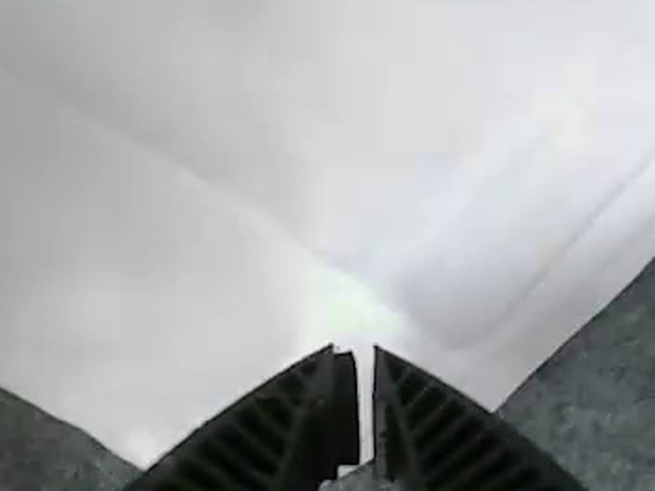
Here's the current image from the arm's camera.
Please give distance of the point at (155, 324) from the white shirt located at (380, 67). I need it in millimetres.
Around 70 mm.

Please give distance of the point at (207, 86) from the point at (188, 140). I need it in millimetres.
Around 12 mm.

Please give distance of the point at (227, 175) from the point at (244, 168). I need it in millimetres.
Around 4 mm.

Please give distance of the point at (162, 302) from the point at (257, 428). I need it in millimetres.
Around 68 mm.

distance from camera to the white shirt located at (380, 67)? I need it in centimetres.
Around 15.9 cm.

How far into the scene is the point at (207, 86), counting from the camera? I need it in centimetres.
Around 16.6 cm.

